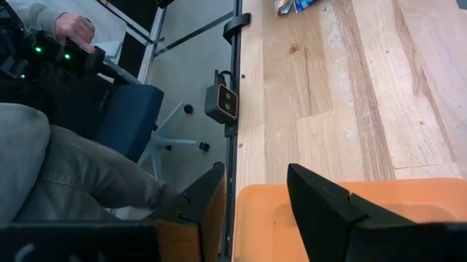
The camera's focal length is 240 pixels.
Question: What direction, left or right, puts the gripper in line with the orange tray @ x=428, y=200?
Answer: Right, no doubt.

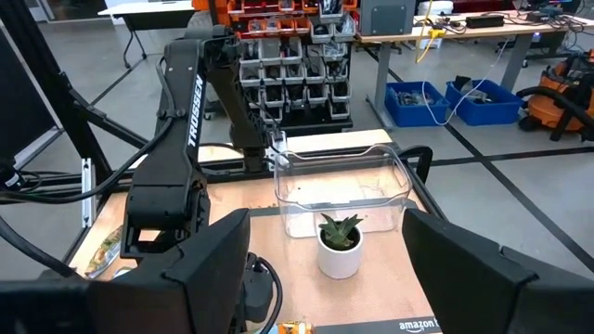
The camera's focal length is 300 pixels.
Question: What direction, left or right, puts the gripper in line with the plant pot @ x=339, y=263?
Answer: Right, no doubt.

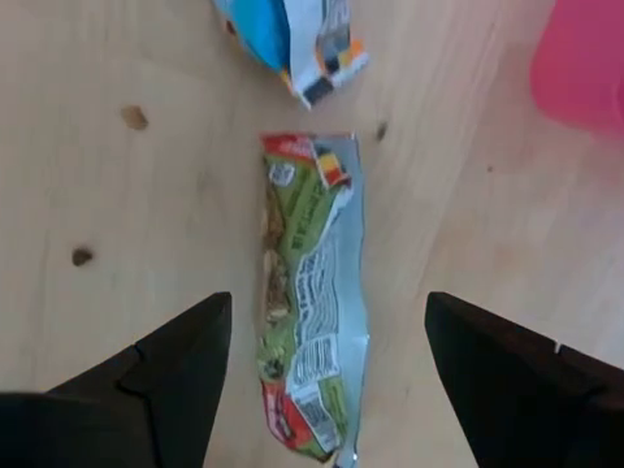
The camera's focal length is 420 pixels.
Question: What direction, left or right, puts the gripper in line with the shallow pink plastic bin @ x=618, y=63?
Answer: Right, no doubt.

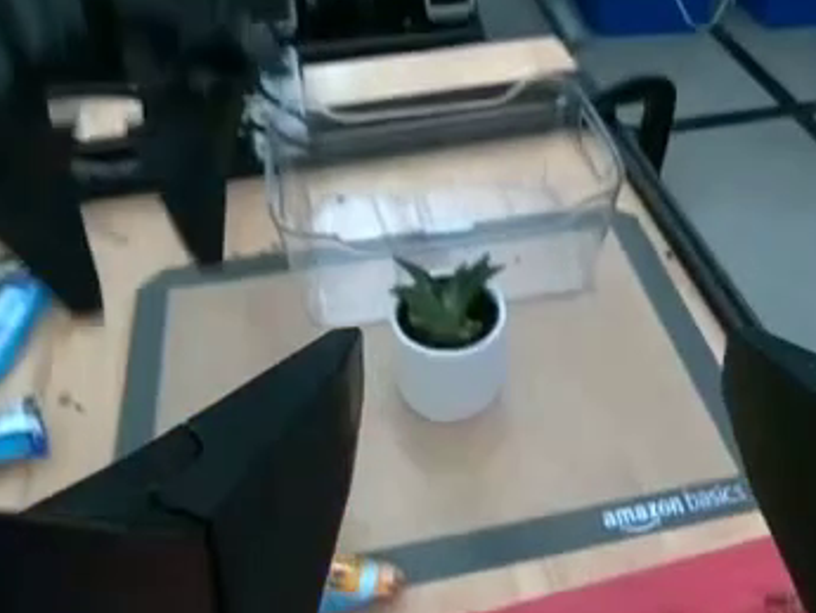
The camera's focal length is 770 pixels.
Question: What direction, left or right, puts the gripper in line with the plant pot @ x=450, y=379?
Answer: Left, no doubt.

